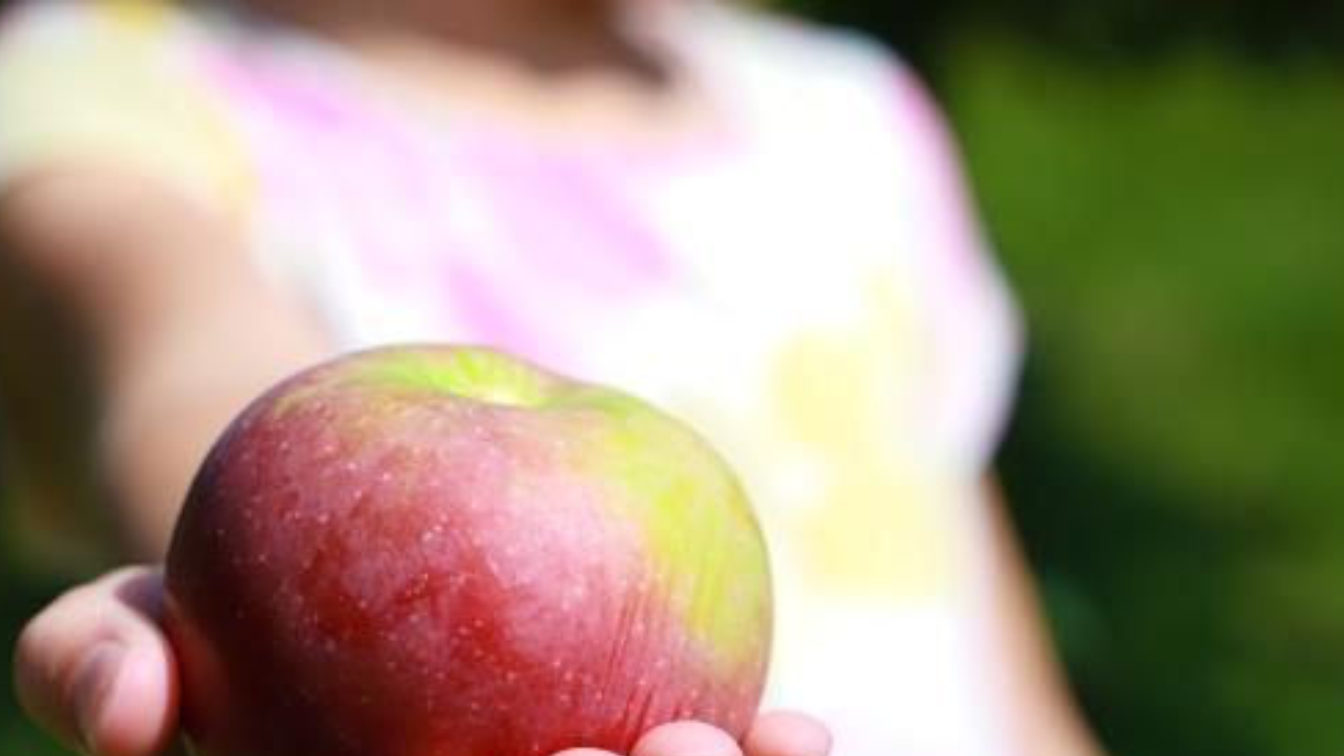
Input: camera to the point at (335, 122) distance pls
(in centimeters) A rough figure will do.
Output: 66
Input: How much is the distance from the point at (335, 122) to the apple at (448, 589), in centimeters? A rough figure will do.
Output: 21
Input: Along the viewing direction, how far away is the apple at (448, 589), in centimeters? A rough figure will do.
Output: 47
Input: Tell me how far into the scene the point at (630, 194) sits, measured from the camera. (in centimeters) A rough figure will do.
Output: 69
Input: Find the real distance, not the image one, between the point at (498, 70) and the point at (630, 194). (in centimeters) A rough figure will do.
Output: 4
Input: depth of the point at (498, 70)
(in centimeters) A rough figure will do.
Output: 71
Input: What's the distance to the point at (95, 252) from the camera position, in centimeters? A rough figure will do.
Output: 60
